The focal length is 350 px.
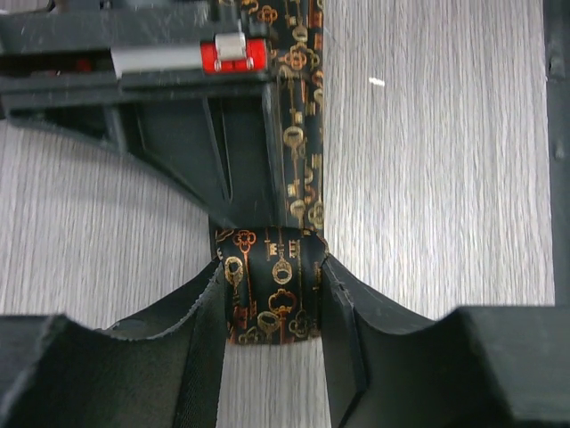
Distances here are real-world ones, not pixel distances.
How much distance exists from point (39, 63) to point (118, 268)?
9.7 centimetres

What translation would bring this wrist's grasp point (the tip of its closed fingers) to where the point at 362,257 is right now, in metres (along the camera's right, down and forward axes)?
(0.043, 0.003, 0.031)

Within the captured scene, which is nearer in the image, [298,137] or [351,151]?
[298,137]

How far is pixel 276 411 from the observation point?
0.170m

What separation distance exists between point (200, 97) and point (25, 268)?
0.423 ft

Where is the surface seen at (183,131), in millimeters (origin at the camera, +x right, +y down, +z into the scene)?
(-41, -34, 139)

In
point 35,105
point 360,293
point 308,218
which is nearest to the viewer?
point 360,293

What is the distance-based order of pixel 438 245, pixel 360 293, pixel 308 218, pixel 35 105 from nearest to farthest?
pixel 360 293 → pixel 35 105 → pixel 308 218 → pixel 438 245

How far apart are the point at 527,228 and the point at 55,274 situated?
0.247 metres

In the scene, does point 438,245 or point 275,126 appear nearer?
point 275,126

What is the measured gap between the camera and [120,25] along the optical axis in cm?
10.5

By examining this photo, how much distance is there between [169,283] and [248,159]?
0.258 feet

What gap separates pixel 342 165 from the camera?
7.32 inches

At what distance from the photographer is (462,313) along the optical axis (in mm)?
36

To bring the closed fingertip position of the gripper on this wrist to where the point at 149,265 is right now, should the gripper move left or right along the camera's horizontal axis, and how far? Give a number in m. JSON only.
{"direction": "left", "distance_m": 0.066}

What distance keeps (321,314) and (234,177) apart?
0.080m

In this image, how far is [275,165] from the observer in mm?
143

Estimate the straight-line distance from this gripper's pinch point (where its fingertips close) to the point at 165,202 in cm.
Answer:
7.1

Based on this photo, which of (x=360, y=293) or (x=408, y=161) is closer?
(x=360, y=293)

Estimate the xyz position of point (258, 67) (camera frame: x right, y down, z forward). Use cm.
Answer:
(-0.9, -4.8, 11.4)

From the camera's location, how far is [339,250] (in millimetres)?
180

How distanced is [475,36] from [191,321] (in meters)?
0.217

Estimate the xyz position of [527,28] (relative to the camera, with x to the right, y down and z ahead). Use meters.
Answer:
(0.140, -0.108, 0.200)

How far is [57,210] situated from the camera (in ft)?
0.585

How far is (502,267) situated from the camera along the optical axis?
0.597 feet

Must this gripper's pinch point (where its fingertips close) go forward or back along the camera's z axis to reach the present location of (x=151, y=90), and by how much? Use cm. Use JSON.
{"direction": "back", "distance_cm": 3.1}

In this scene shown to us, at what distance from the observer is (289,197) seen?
15.6 centimetres
